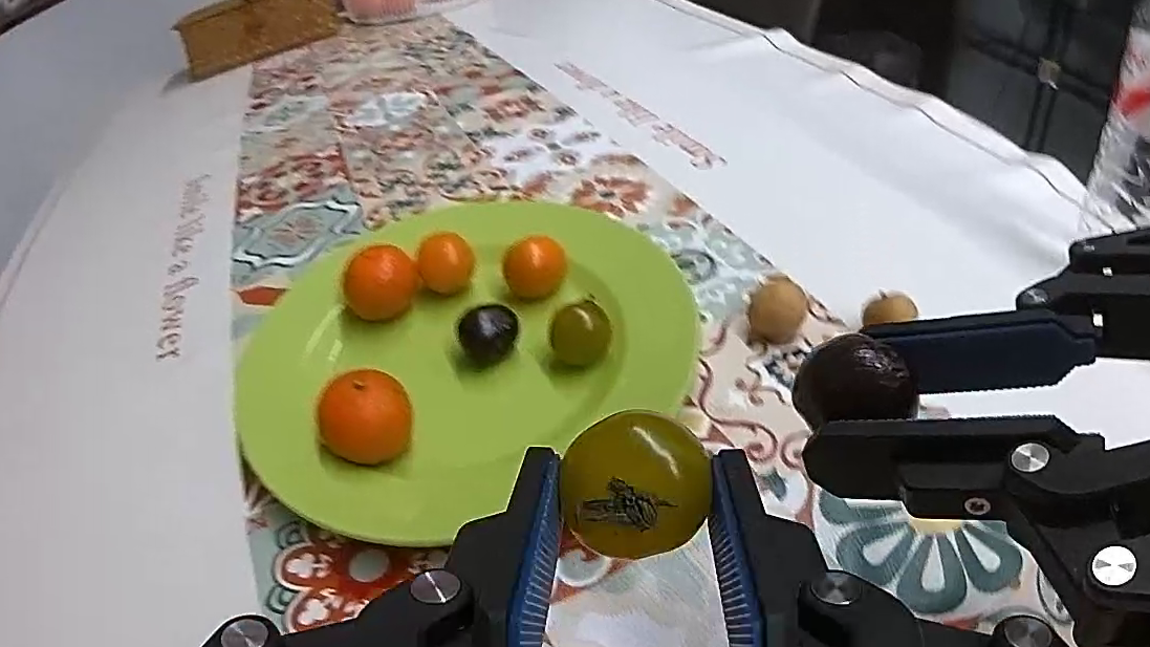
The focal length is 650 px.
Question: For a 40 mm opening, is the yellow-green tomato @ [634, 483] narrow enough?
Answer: yes

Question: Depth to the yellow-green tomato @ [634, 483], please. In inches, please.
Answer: About 4.3 in.

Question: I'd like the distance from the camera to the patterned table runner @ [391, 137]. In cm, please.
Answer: It's roughly 50.8 cm from the lens.

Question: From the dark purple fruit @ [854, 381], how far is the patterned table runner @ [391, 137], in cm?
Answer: It's about 48.0 cm.

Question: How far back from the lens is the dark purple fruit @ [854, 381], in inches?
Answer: Looks like 5.2 in.

